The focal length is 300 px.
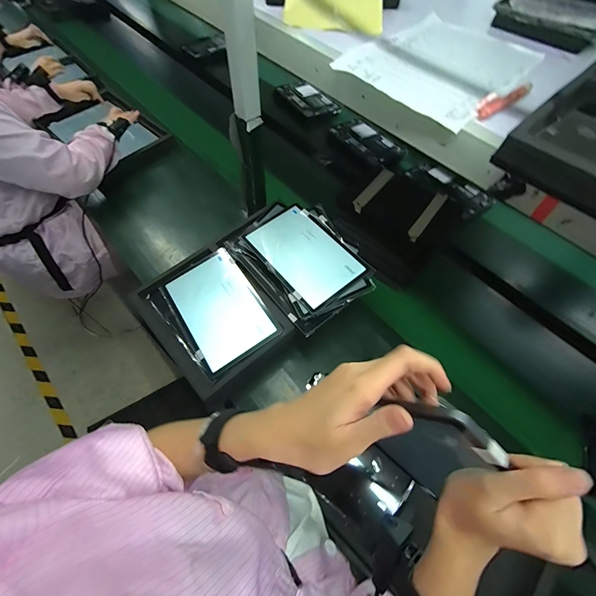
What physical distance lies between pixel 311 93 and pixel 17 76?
1.104 meters

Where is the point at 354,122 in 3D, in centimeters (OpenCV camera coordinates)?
(22.0, -68.0, 118.1)

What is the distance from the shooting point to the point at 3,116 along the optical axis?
0.764 m

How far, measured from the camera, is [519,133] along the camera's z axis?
303 millimetres

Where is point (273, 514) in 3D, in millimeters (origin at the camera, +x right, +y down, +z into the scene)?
(-33, 285, 401)

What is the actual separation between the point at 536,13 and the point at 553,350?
77.2 cm

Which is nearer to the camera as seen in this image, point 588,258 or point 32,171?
point 32,171

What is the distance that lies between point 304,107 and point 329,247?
86.7 cm

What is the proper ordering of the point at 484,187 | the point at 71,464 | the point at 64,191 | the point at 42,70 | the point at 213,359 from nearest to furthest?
the point at 71,464
the point at 484,187
the point at 213,359
the point at 64,191
the point at 42,70

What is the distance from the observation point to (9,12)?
5.560 feet

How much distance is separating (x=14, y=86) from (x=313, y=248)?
1.355 metres

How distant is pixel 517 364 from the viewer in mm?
905

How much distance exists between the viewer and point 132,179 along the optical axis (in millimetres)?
1047

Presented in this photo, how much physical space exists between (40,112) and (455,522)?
5.253 feet

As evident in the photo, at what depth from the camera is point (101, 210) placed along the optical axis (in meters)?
1.030

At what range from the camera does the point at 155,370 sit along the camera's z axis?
4.731ft

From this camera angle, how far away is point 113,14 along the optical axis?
1.787 m

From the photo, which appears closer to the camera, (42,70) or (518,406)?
(518,406)

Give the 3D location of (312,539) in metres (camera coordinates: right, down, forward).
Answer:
(0.019, 0.317, 0.399)

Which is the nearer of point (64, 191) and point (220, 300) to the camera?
point (220, 300)

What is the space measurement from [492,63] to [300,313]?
516 millimetres

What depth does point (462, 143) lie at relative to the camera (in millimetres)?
380

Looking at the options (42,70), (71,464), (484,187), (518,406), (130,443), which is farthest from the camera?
(42,70)
